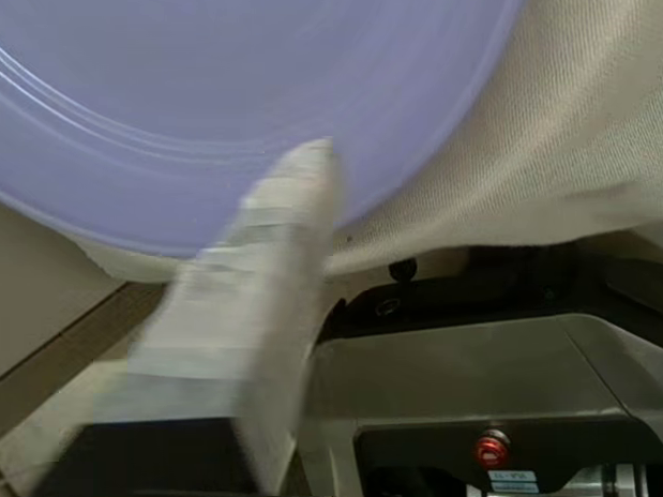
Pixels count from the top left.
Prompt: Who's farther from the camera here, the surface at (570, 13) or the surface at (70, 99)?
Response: the surface at (70, 99)

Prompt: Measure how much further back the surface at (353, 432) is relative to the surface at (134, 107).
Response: 0.434m

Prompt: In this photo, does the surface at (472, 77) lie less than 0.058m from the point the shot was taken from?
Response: no

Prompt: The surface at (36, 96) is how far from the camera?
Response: 0.200m

